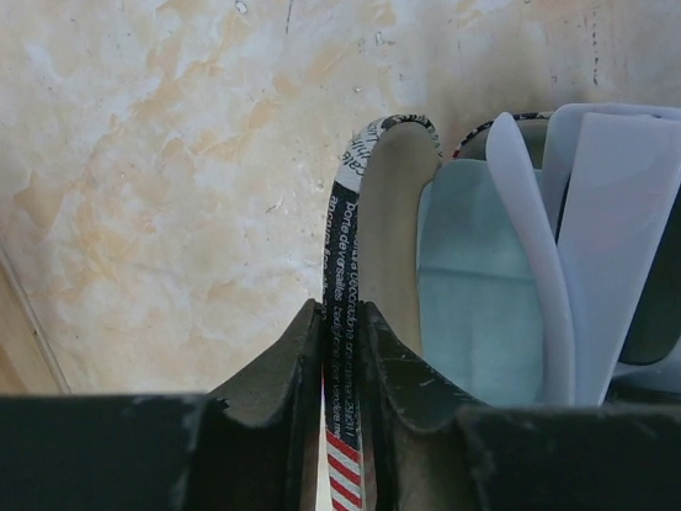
<question>Quick one: the light-blue cloth at [475, 277] or the case at [351, 216], which is farther out from the camera?
A: the light-blue cloth
B: the case</question>
<answer>A: the light-blue cloth</answer>
<question>Looking at this photo, is the spot at [453, 207] farther from the camera than the sunglasses at [610, 240]?
A: No
B: Yes</question>
<answer>B: Yes</answer>
<question>closer to camera: the spot at [147, 52] or the spot at [477, 225]?
A: the spot at [477, 225]
B: the spot at [147, 52]</question>
<answer>A: the spot at [477, 225]</answer>
<question>Which one is less deep in the scene, the spot at [262, 414] or the spot at [528, 79]?
A: the spot at [528, 79]
B: the spot at [262, 414]</question>
<answer>B: the spot at [262, 414]</answer>
<question>Is the camera closer to the spot at [292, 467] than to the spot at [575, 379]?
A: Yes
B: No</question>
<answer>A: Yes</answer>
<question>What's the length of the vector from the case at [351, 216] to the light-blue cloth at [475, 277]?
A: 0.13 m
B: 0.06 m</question>
<answer>B: 0.06 m</answer>
<question>Please determine how far apart the sunglasses at [610, 240] and the spot at [147, 52] are.
A: 0.20 m
B: 0.10 m</question>
<answer>A: 0.20 m</answer>
